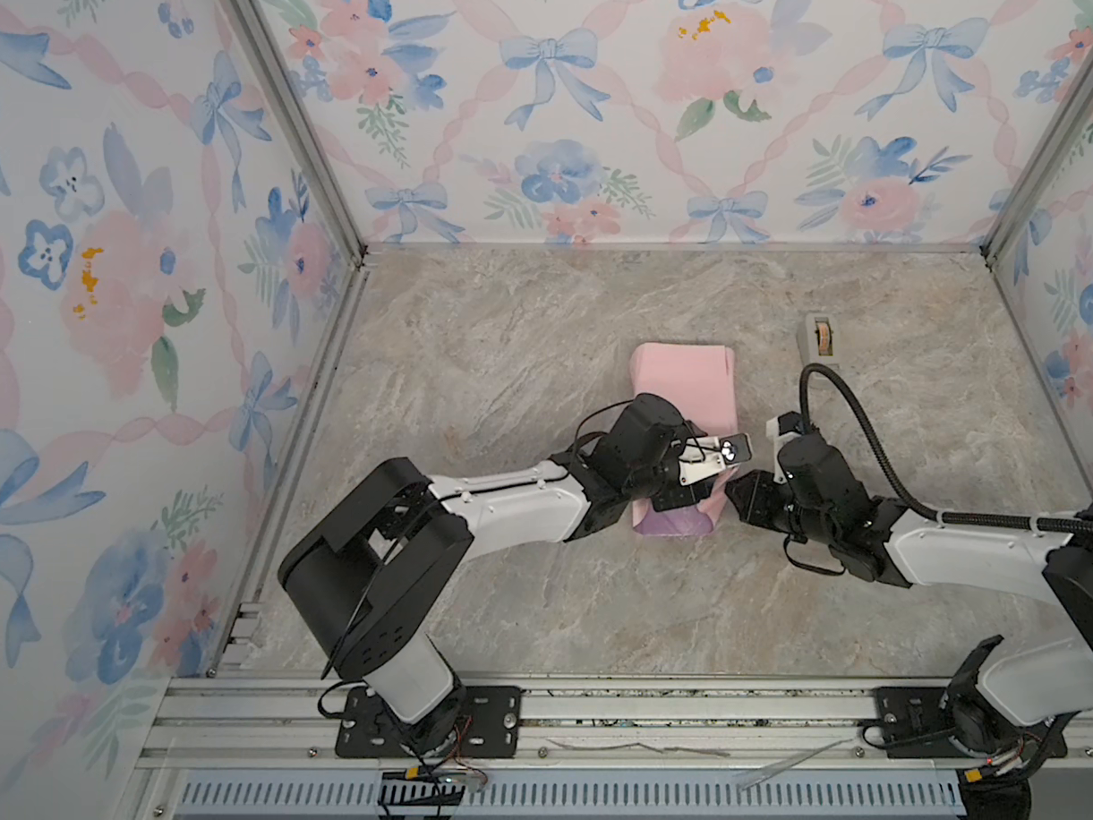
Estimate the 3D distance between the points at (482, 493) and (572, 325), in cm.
61.2
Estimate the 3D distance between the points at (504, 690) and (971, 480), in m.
0.690
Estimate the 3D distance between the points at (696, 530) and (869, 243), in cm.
69.0
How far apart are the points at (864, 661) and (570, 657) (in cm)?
35.3
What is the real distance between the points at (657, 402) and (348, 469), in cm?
50.7
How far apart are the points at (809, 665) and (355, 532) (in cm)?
58.7
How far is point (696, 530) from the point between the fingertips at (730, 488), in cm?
7.3
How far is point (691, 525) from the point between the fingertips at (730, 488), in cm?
7.4
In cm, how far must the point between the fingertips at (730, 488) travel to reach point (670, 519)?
9.4
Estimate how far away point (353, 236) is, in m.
1.240
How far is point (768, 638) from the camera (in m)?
0.823
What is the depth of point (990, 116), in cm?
108.0
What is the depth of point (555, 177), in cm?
117.0
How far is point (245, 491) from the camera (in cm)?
93.8
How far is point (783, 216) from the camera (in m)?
1.246
